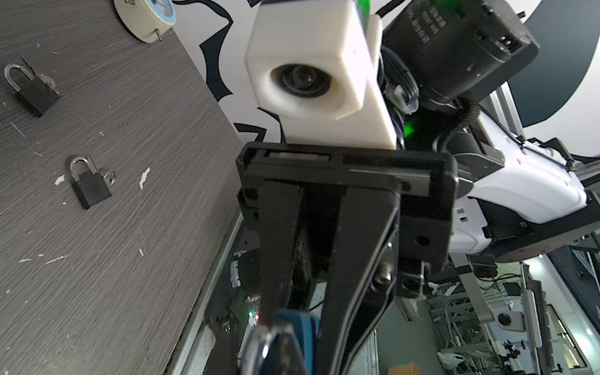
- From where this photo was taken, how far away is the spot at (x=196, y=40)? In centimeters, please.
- Roughly 66.7 cm
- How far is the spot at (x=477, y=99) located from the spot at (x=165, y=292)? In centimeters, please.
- Roughly 35.5 cm
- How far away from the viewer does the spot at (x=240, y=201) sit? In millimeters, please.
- Roughly 184 mm
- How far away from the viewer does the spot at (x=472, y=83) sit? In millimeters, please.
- Roughly 199 mm
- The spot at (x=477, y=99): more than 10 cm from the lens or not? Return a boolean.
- True
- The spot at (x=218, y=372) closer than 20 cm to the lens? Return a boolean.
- True
